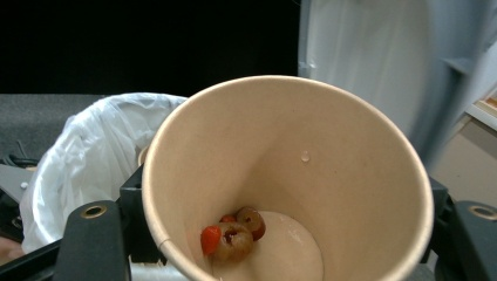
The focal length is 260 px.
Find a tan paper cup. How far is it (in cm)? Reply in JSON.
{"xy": [278, 145], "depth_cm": 12.5}
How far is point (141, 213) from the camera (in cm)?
7.2
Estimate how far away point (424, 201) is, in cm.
6.6
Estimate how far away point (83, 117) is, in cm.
21.3
